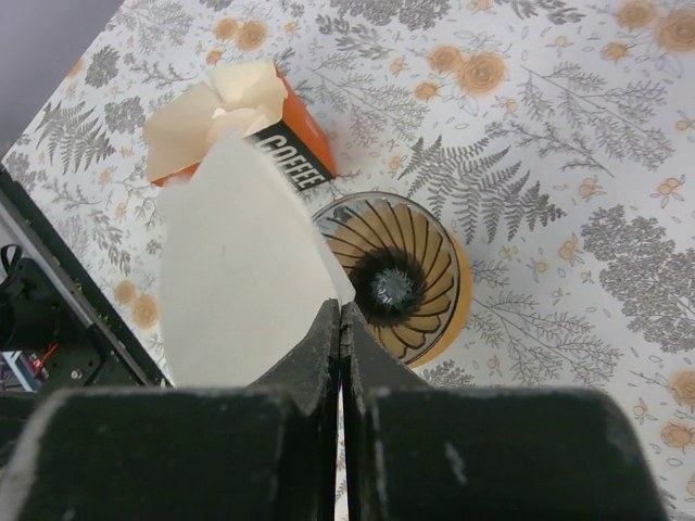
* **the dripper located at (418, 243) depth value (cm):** 28.1
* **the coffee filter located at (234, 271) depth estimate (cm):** 18.0
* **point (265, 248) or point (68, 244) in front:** point (265, 248)
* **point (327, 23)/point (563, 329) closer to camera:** point (563, 329)
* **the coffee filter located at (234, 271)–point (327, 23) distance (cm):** 41.4
